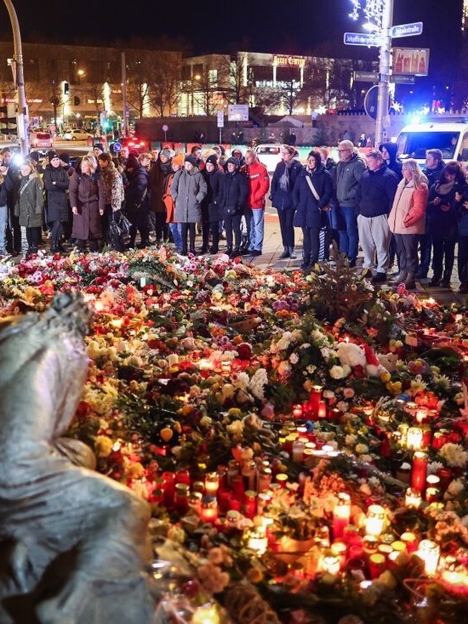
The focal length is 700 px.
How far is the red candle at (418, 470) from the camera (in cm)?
435.2
